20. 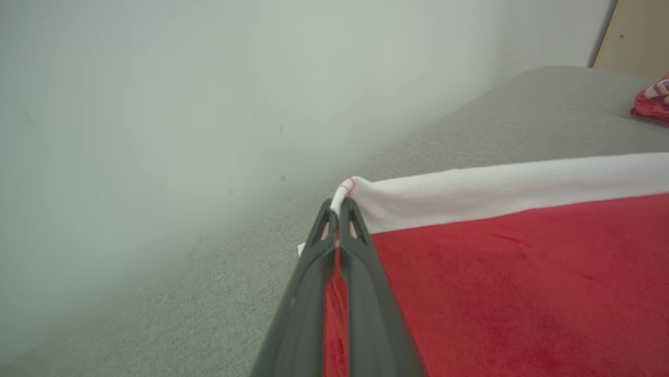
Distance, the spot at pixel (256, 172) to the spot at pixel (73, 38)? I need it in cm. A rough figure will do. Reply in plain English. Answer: Around 26 cm, point to point.
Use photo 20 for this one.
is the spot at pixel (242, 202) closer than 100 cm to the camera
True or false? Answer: true
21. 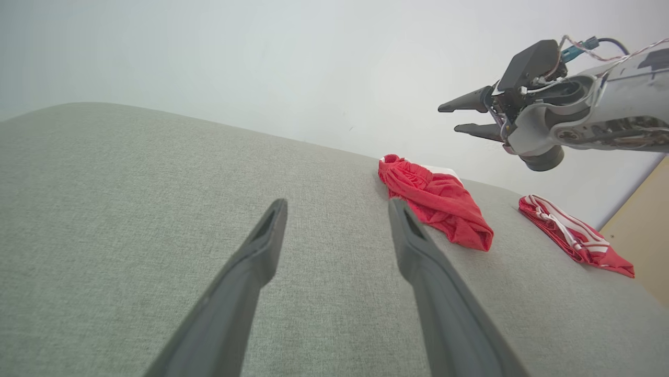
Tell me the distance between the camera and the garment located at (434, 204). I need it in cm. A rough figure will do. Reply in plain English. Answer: Estimated at 31 cm.
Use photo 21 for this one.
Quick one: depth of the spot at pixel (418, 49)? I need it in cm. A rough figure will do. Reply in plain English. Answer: I'd say 63 cm.
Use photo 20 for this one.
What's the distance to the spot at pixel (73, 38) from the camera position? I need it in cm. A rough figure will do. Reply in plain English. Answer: Close to 24 cm.
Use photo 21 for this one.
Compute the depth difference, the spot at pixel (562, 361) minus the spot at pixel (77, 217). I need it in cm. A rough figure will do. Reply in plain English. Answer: The spot at pixel (562, 361) sits 3 cm further back.
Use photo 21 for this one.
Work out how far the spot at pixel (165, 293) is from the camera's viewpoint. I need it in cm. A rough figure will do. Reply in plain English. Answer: Looks like 18 cm.
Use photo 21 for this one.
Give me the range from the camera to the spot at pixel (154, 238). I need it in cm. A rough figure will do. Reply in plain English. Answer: I'd estimate 20 cm.
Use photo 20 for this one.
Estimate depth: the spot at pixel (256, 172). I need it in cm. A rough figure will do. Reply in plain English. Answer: Around 43 cm.
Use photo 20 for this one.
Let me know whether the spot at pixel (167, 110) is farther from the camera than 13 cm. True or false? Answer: true
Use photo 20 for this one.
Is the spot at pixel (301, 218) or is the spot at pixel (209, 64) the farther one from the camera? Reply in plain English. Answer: The spot at pixel (209, 64) is more distant.
